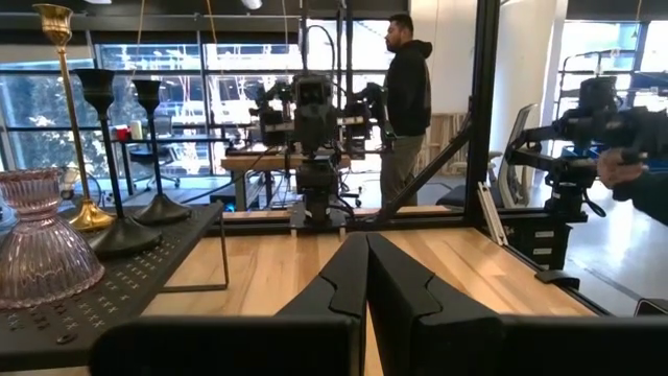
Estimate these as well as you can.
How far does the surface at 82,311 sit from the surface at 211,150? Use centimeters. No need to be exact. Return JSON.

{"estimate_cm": 408}

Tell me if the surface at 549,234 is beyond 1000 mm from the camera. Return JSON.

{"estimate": false}

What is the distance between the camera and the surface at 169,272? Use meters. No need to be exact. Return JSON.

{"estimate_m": 0.30}

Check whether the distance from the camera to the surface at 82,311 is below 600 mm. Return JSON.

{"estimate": true}

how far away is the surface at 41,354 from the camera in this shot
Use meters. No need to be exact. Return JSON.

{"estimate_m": 0.19}

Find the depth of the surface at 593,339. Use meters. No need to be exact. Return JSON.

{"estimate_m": 0.04}

